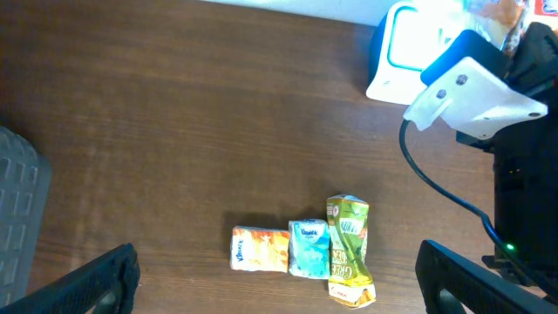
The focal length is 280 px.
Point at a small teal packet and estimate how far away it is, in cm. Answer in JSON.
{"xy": [309, 244], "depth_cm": 36.8}
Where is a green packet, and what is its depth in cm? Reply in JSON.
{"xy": [351, 283], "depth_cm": 34.8}
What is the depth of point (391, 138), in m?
0.450
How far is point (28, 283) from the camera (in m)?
0.352
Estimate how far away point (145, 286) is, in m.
0.366
